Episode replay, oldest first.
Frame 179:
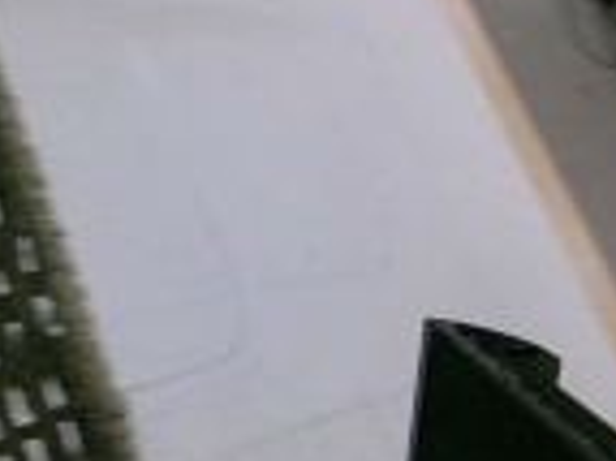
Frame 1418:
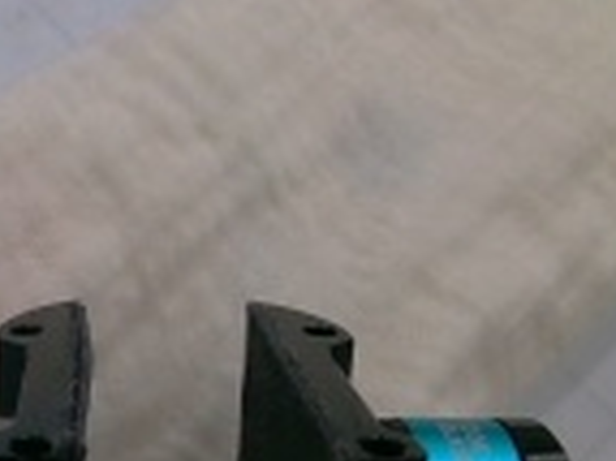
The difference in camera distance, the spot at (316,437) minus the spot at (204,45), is -0.073 m.
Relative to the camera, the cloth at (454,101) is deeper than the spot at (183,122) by 0.029 m.
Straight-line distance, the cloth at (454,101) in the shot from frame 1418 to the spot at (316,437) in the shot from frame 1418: 0.098 m.
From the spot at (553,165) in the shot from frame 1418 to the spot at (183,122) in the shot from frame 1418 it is 0.061 m.
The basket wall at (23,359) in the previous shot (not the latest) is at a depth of 0.166 m.
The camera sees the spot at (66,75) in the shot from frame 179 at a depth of 0.373 m.
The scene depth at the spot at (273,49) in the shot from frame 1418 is 0.159 m.
